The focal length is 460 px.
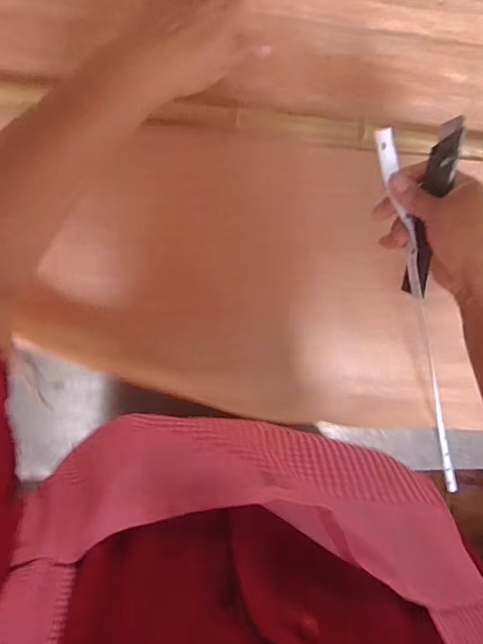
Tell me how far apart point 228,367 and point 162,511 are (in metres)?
0.260

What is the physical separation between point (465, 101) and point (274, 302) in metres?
0.294

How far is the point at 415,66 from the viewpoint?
0.484 metres

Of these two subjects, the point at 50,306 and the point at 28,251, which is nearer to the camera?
the point at 28,251

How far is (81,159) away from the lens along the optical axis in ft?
1.049

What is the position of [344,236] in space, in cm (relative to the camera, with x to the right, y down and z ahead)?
(10.8, -8.9, 48.6)

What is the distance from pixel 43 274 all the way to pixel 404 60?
42.8cm

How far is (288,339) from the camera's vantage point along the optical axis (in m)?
0.506

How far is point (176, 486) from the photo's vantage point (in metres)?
0.245

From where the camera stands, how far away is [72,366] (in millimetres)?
490

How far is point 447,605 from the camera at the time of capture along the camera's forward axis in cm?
23.1

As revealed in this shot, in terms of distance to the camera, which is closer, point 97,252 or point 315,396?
point 97,252

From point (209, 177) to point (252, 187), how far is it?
0.146ft

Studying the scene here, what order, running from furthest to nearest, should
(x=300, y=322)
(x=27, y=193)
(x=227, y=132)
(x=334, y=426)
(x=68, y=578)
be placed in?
(x=334, y=426), (x=300, y=322), (x=227, y=132), (x=27, y=193), (x=68, y=578)

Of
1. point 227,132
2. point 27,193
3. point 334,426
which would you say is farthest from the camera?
point 334,426

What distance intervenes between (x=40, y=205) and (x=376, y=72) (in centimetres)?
37.1

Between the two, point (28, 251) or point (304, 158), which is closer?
point (28, 251)

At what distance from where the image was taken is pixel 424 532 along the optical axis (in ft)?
0.885

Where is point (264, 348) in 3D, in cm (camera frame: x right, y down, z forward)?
(2.5, 2.8, 50.0)

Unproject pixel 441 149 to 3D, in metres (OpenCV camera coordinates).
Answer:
(0.156, -0.134, 0.363)

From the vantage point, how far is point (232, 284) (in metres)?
0.484

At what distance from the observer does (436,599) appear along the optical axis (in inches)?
9.16

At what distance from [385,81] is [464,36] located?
95 mm
